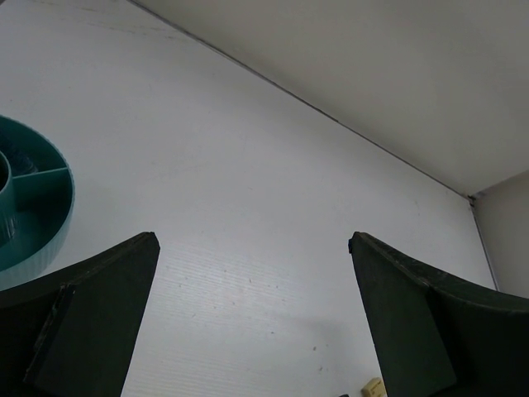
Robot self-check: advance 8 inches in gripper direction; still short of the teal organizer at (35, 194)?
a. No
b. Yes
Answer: a.
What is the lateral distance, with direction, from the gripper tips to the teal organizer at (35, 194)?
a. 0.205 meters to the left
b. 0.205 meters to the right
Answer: a.
